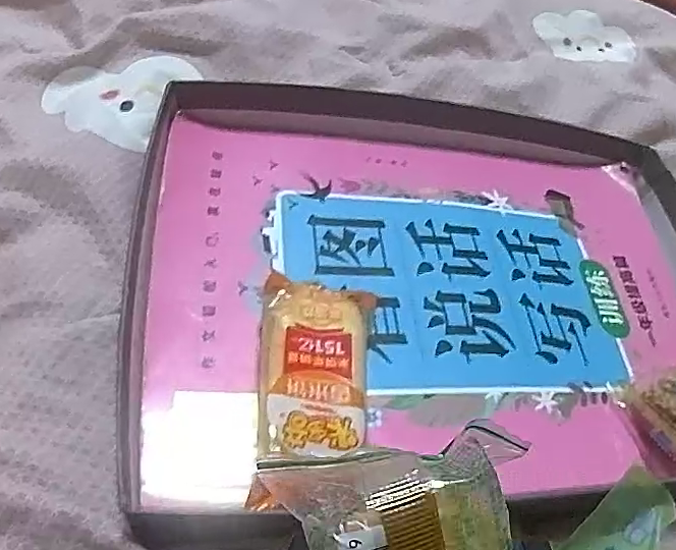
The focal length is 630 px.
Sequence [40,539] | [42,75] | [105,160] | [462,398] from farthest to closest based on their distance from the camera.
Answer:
[42,75] → [105,160] → [462,398] → [40,539]

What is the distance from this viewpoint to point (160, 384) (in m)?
0.232

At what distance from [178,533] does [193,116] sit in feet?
0.723

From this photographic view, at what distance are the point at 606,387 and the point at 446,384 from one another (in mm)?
82

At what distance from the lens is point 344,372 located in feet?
0.735

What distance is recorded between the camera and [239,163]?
1.048 feet

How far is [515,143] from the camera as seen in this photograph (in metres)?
0.367

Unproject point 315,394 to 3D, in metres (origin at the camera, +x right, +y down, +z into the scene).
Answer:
(-0.008, 0.041, 0.214)

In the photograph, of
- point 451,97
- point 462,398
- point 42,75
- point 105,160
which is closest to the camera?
point 462,398

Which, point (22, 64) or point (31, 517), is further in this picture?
point (22, 64)

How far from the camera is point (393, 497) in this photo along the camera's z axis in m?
0.095

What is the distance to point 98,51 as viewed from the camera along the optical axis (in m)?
0.348

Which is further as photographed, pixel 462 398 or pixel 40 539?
pixel 462 398

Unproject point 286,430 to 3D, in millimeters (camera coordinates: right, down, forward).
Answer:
(-17, 50, 201)

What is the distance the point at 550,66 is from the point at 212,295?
1.015ft

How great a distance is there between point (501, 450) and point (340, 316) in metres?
0.085

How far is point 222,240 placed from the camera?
285 mm

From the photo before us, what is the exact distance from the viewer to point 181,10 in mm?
373

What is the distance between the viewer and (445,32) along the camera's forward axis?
41.9 centimetres

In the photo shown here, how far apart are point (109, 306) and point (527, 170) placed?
0.250m

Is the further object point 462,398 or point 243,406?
point 462,398

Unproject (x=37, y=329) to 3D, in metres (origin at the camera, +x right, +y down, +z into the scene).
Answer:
(-0.124, 0.017, 0.236)

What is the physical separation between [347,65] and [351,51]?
0.94 inches
